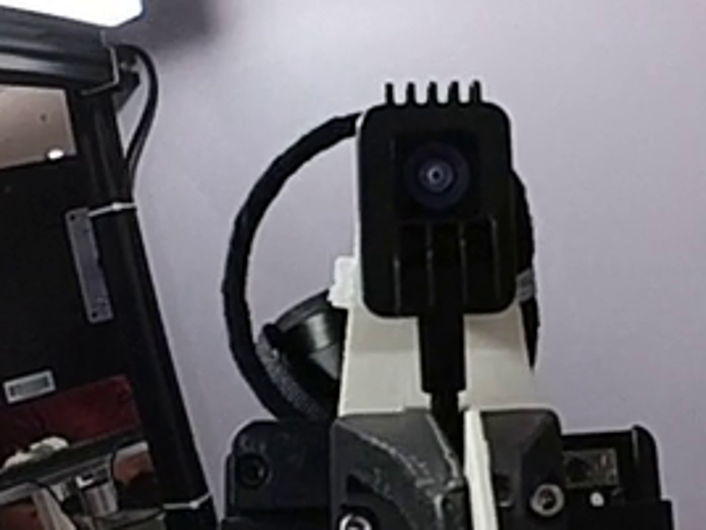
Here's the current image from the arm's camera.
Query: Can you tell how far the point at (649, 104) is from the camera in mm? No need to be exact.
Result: 594
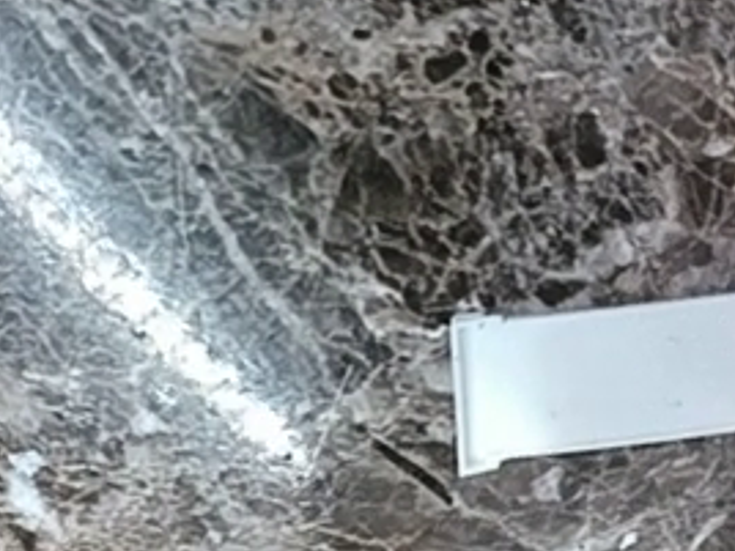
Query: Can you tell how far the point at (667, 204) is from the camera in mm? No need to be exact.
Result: 130
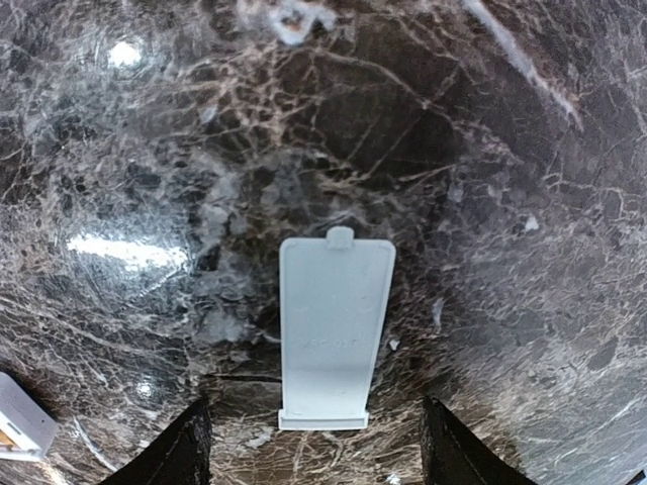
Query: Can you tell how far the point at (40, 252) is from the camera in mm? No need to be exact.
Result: 70
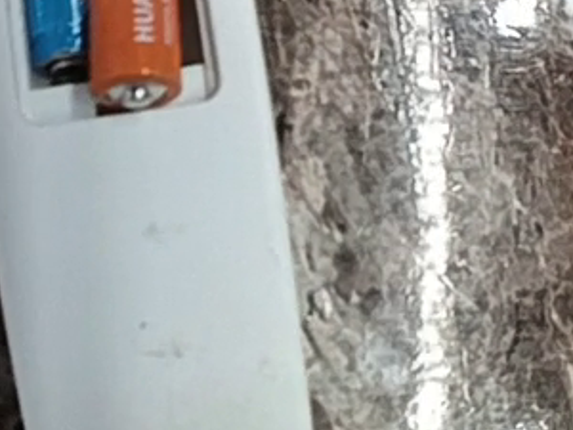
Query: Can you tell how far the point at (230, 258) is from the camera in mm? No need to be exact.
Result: 74
